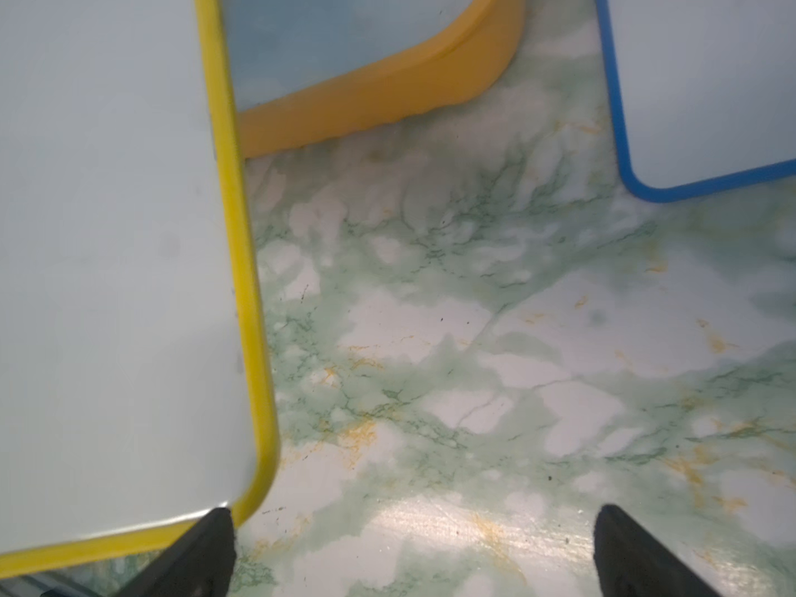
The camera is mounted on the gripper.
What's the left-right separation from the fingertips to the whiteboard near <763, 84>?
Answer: Looks like 6.6 inches right.
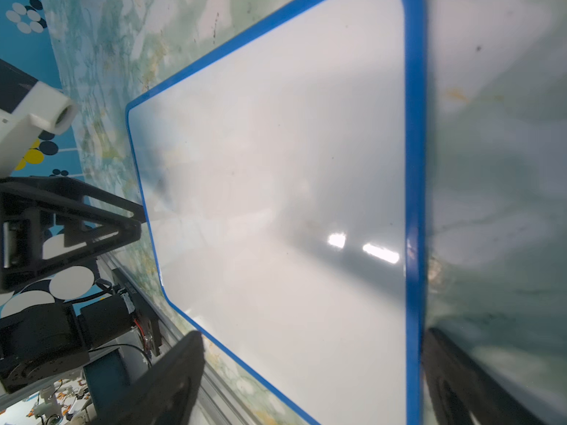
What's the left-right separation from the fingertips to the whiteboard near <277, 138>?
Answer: Looks like 0.6 inches left.
